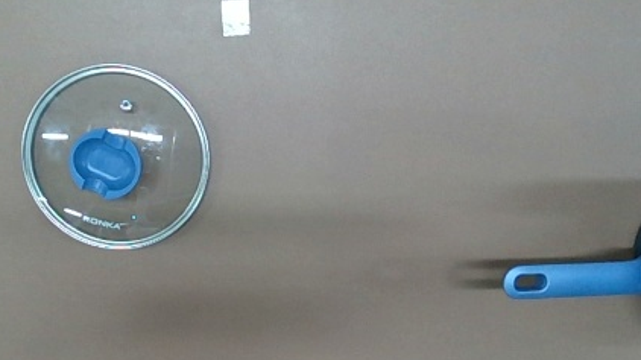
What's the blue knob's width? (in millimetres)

Roughly 61mm.

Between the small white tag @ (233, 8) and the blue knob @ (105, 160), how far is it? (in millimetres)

They're about 176mm apart.

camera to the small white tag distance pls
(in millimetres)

It's about 522mm away.

